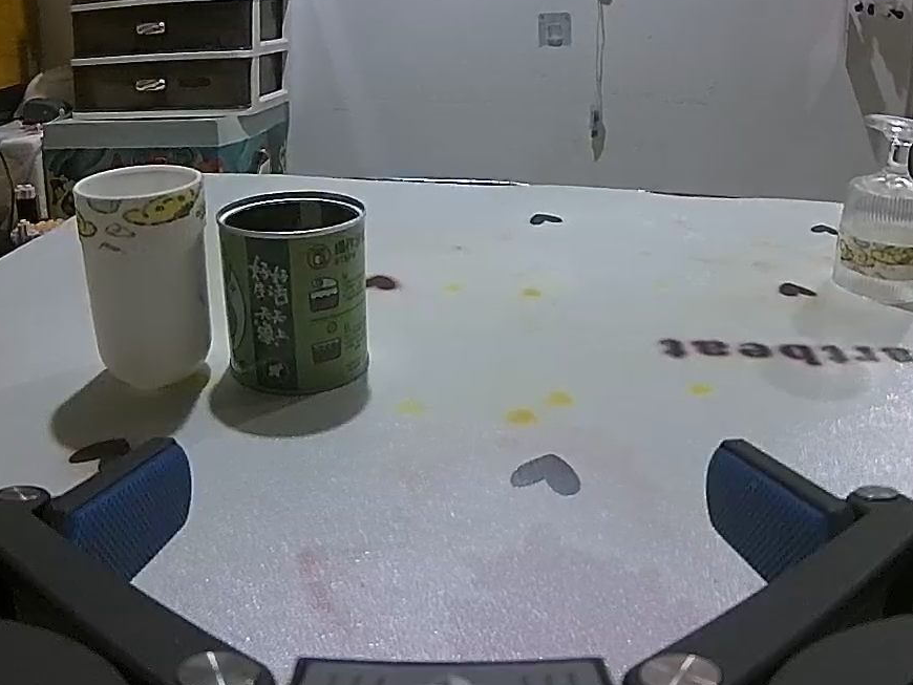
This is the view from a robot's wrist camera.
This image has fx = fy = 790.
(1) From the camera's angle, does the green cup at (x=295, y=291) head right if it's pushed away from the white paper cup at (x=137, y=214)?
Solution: yes
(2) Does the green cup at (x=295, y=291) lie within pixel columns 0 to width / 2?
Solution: yes
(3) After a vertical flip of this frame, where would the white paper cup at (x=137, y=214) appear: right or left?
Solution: left
